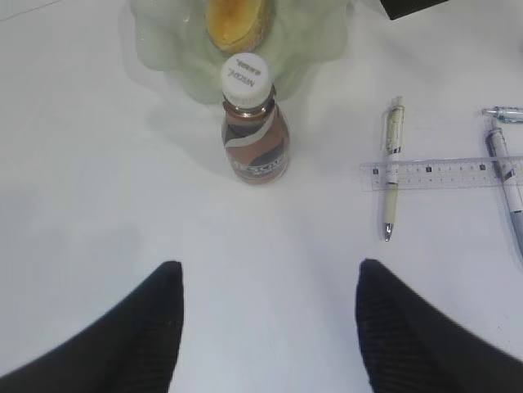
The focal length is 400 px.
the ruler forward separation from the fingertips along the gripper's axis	26.9 centimetres
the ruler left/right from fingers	right by 18.2 centimetres
